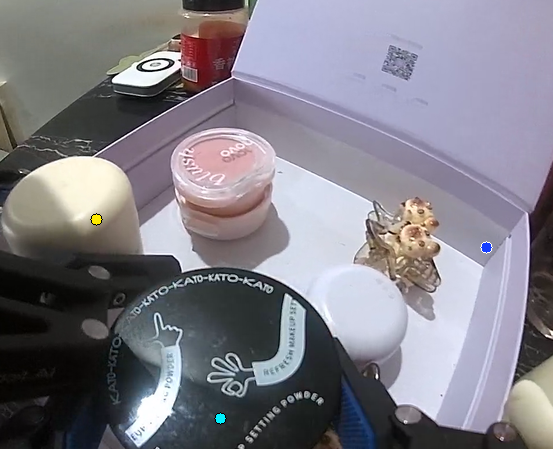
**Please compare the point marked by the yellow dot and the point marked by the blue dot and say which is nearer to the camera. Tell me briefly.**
The closer one is the point marked by the yellow dot.

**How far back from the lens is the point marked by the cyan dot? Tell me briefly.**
Maybe 7.8 cm.

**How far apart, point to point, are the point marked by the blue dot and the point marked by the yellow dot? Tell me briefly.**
Looks like 22.4 cm.

